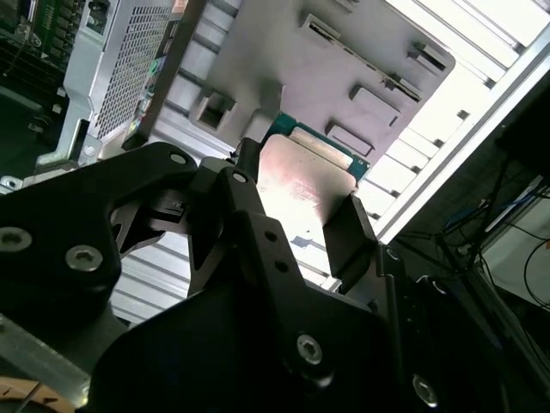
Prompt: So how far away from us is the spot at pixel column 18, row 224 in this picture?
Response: 6.4 cm

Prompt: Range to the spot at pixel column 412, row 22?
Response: 33.8 cm

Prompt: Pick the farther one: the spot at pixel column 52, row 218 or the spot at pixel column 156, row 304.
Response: The spot at pixel column 156, row 304

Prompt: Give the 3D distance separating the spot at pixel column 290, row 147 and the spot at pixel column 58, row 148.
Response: 20.2 cm

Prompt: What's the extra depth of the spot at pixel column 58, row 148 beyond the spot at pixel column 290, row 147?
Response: 11.1 cm

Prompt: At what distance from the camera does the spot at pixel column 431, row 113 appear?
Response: 38.2 cm

